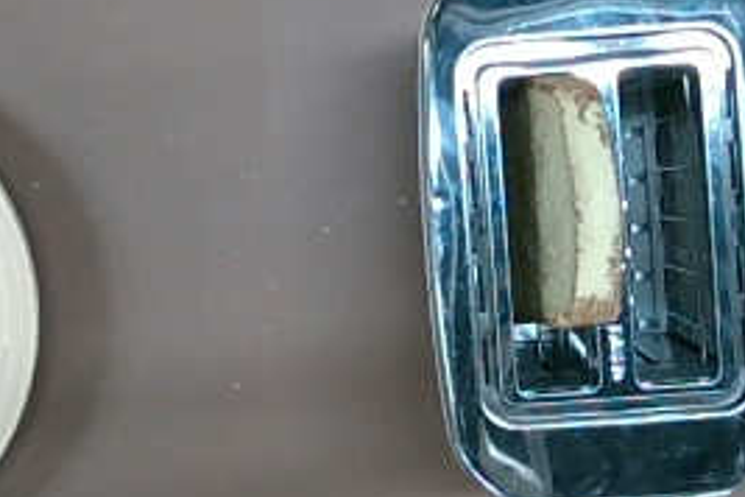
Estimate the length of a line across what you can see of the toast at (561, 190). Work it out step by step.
True size ≈ 10.3 cm
Edges: (553, 77), (571, 328)
Size in pixels = √((571 - 553)² + (328 - 77)²) = 252 px
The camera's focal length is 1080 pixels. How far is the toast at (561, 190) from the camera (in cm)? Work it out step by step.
Distance = focal length × true size / size in pixels = 1080 × 10.3 / 252 = 44.1 cm
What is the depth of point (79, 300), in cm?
66.5
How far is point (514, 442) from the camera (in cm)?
47.3
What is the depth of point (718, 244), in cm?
47.4
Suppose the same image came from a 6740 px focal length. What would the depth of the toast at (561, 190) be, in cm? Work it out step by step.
Distance = focal length × true size / size in pixels = 6740 × 10.3 / 252 = 275.5 cm
